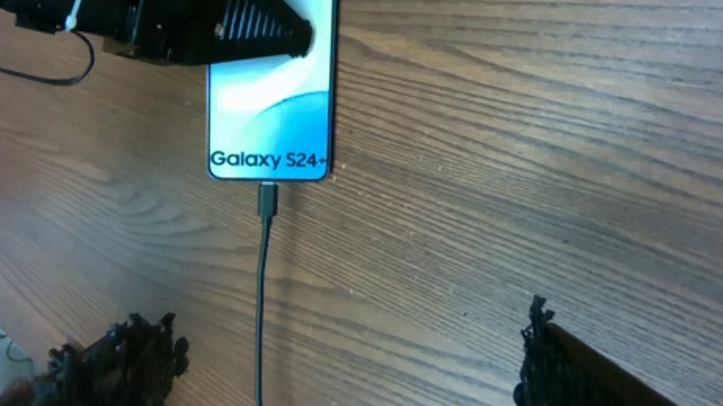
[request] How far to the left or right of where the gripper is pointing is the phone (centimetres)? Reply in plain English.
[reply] It's 5.2 cm left.
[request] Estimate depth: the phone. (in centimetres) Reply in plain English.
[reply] Estimated at 31.7 cm.
